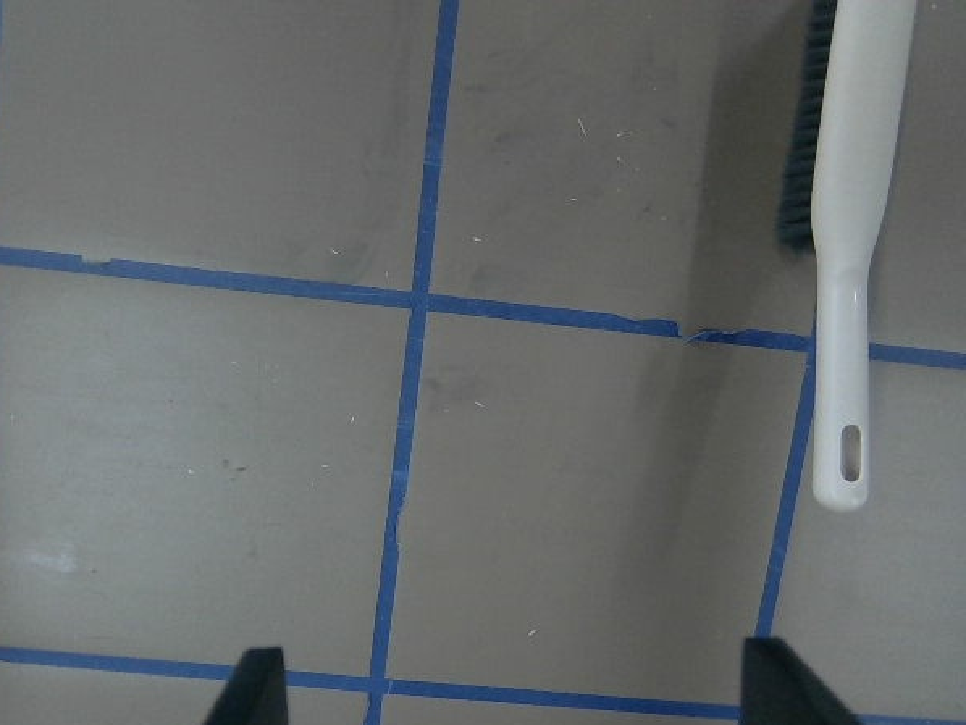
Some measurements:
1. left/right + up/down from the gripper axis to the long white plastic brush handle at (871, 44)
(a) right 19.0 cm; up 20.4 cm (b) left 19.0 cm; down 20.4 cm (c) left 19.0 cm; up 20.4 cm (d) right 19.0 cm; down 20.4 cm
a
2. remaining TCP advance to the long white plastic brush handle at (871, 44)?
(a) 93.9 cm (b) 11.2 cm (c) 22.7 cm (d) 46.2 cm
c
